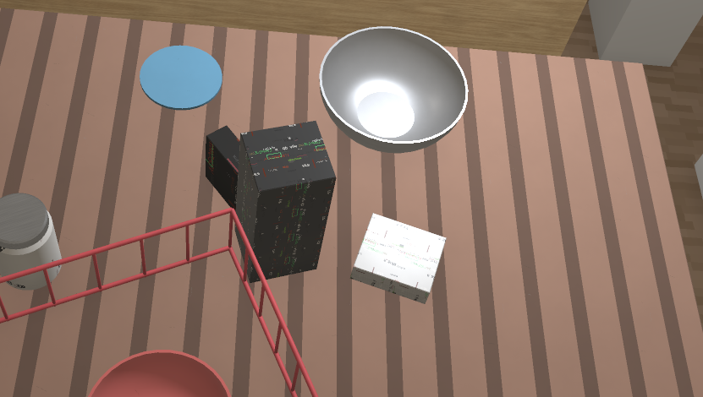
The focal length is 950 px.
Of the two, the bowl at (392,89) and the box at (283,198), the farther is the bowl.
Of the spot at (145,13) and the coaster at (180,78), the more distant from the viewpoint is the spot at (145,13).
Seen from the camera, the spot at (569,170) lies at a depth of 121 centimeters.
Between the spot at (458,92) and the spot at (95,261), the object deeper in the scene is the spot at (458,92).
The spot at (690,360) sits 109 centimeters from the camera.
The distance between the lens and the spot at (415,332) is 106 centimeters.
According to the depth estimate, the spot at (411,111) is 122 centimeters from the camera.
